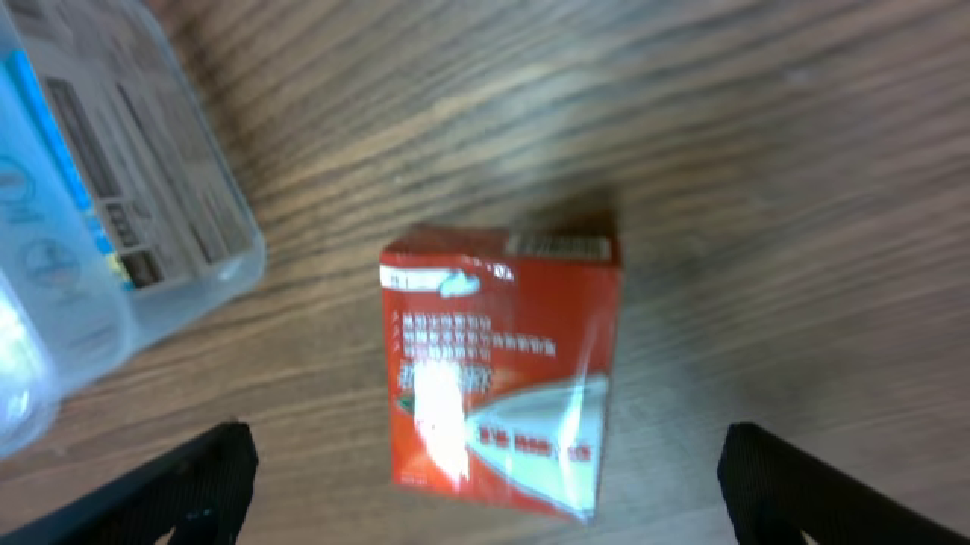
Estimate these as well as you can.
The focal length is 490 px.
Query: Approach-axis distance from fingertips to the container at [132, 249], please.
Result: 0.048 meters.
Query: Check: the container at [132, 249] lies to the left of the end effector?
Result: Yes.
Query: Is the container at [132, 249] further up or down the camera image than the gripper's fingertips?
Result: Up.
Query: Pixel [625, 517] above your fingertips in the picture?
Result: No.
